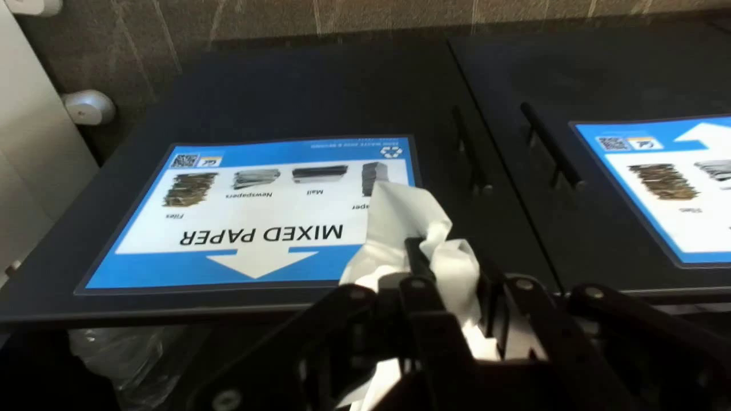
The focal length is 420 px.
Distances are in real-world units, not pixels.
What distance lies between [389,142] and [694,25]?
671 millimetres

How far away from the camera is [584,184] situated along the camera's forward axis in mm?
417

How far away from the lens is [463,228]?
377 millimetres

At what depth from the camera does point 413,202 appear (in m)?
0.166

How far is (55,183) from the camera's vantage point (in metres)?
0.919

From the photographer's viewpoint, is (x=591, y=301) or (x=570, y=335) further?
(x=591, y=301)

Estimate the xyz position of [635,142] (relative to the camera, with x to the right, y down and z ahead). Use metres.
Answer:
(0.303, -0.074, 0.473)

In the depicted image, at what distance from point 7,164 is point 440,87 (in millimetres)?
818

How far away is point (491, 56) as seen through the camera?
2.285ft

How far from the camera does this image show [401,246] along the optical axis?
0.167 meters

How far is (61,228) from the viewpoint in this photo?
0.408 m

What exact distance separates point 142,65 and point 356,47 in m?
0.480

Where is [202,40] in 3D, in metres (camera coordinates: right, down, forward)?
(-0.337, -0.345, 0.858)

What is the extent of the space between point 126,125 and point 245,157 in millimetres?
679

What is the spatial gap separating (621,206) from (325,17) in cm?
65.8

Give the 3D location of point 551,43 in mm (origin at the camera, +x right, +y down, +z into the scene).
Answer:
(319, -285, 725)

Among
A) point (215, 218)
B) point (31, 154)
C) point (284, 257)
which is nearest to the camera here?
point (284, 257)

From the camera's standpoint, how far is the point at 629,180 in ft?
1.374

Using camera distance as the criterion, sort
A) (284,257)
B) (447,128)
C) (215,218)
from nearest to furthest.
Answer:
(284,257), (215,218), (447,128)

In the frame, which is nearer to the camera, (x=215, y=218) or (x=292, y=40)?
(x=215, y=218)

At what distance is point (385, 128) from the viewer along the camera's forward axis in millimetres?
528

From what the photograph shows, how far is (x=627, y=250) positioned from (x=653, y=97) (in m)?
0.315

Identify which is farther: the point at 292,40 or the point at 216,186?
the point at 292,40
